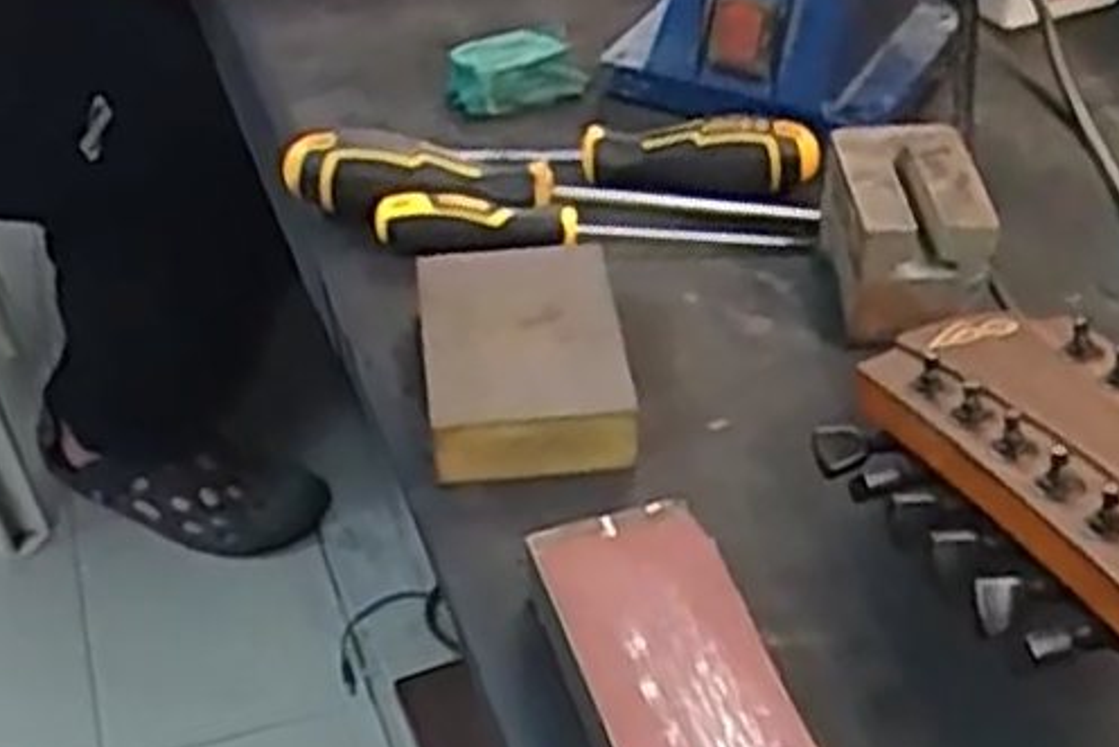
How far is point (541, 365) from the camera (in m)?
0.537
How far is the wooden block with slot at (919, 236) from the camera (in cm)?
58.6
